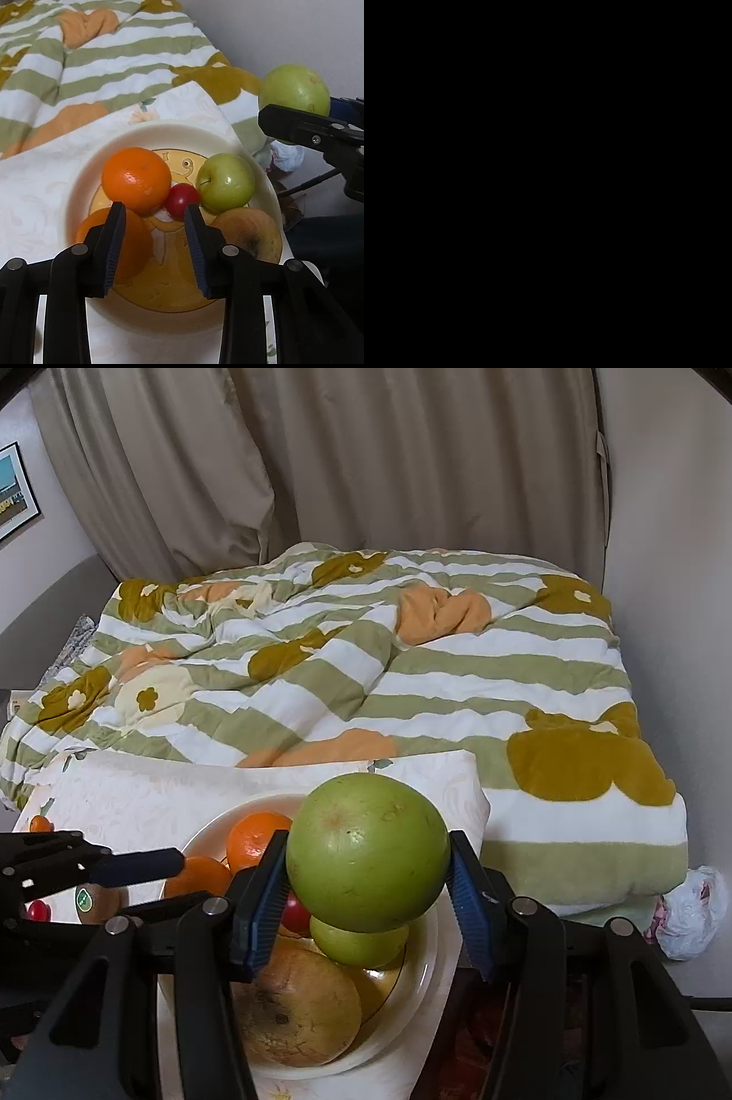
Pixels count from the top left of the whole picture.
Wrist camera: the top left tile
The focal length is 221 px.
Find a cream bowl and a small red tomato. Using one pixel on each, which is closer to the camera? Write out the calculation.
Cream bowl: pixel (121, 311), depth: about 13.7 cm
Small red tomato: pixel (181, 198), depth: about 18.4 cm
Comparison: 13.7 < 18.4
Answer: cream bowl
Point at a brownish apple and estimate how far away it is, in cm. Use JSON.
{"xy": [250, 238], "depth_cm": 13.5}
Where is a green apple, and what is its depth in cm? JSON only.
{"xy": [226, 183], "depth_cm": 17.6}
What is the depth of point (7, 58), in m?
0.499
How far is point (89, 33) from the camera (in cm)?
60.2
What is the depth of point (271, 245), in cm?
13.9
